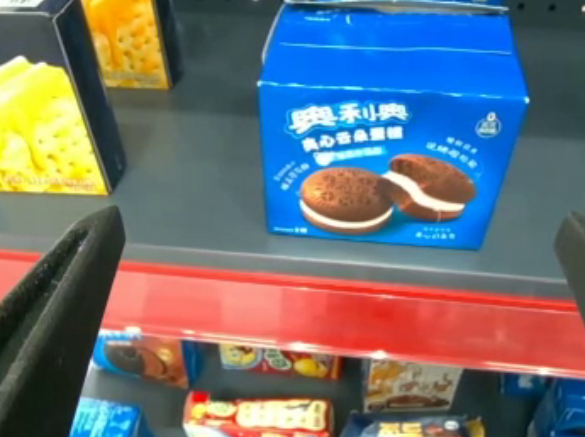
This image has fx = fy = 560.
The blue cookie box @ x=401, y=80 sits 21.4 cm from the camera.
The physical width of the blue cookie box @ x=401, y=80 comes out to 10.2 cm.
